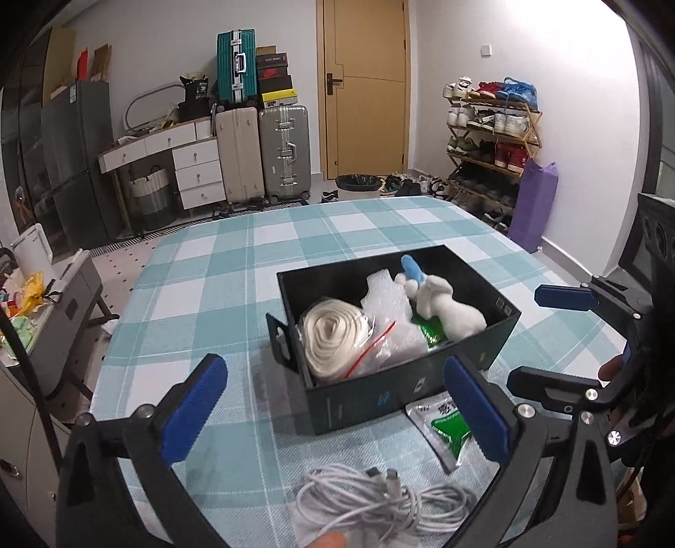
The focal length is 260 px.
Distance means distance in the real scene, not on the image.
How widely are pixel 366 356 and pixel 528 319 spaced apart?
24.1 centimetres

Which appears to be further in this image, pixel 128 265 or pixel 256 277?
pixel 128 265

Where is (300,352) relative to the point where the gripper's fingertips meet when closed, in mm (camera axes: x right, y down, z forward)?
(-22, 9, 23)

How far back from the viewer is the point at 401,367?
0.145 metres

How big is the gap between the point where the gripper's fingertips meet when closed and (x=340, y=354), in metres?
0.052

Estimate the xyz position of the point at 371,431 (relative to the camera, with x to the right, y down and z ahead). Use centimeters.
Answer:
(2.7, 11.7, 17.5)

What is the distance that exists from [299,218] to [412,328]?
0.382m

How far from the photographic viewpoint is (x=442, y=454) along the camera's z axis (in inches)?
5.99

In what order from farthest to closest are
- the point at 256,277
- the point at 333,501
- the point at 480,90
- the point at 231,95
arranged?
the point at 231,95 > the point at 480,90 > the point at 256,277 > the point at 333,501

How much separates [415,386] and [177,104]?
2.087m

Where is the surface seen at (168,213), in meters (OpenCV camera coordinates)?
(-1.297, -0.514, 1.647)

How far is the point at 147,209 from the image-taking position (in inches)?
59.98

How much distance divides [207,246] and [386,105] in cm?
242.8

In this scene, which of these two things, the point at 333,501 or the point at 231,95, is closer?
the point at 333,501

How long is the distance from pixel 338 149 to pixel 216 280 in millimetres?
2269

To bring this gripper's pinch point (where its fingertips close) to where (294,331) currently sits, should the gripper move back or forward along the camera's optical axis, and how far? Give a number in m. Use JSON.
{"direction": "forward", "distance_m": 0.036}

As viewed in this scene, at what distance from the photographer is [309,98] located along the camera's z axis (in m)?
1.859

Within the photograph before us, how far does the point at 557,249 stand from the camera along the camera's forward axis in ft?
3.708

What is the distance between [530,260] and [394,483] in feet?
1.467

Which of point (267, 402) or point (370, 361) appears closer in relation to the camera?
point (370, 361)

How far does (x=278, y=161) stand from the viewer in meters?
1.684

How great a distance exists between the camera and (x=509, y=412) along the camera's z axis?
0.061 meters

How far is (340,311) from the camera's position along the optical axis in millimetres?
220

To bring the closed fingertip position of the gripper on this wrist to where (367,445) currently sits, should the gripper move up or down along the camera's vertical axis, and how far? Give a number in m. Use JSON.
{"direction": "down", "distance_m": 0.089}

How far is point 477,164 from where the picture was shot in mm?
1543

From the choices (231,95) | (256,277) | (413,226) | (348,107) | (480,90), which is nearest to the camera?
(256,277)

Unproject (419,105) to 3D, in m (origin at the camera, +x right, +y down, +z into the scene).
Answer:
(0.830, -1.746, 2.052)
